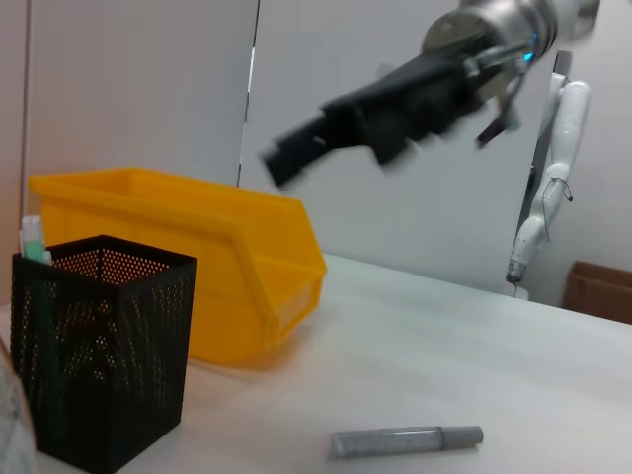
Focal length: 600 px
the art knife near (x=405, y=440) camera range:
38.8 cm
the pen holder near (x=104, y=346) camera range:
30.9 cm
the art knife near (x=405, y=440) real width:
1.6 cm
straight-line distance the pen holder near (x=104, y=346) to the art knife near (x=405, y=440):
19.8 cm
